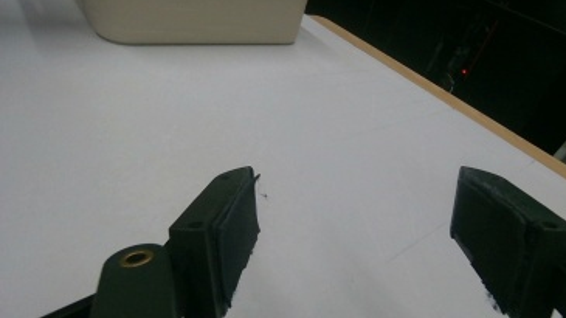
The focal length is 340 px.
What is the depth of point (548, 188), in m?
0.352
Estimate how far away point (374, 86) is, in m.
0.441
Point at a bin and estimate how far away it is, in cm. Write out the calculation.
Position in the image: (193, 17)
Edges: (87, 20), (301, 20)
Size in pixels = 301 − 87 = 214 px
Physical size ≈ 24.2 cm
Distance = focal length × physical size / size in pixels = 340 × 24.2 / 214 = 38.4 cm
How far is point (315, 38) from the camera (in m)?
0.530
